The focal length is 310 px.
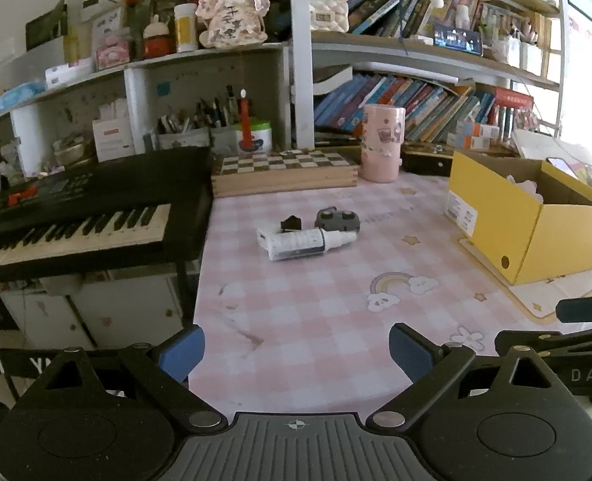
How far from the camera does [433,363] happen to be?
0.301ft

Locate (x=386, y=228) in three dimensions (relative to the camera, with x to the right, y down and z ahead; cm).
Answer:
(13.8, -1.9, 46.8)

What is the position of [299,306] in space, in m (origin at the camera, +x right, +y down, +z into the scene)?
(0.004, 0.069, 0.326)

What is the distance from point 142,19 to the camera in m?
0.619

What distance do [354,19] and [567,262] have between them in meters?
0.693

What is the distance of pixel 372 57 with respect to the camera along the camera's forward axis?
2.560 ft

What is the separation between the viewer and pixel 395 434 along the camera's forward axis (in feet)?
0.177

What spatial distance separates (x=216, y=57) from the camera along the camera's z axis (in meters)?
0.780

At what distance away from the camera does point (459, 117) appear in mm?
807

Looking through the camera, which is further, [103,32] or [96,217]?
[103,32]

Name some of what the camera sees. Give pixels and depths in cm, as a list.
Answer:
- pink cylindrical tin (382, 148): 60.4 cm
- pink checked tablecloth (318, 298): 33.6 cm
- dark grey rounded gadget (337, 220): 42.3 cm

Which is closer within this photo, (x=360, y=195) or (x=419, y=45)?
(x=360, y=195)

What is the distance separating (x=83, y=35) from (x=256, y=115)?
650 millimetres

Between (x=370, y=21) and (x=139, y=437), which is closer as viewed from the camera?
(x=139, y=437)

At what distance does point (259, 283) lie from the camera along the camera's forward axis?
1.184ft

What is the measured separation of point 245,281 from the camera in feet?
1.194

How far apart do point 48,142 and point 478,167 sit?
1.145 metres

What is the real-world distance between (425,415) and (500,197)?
0.390m
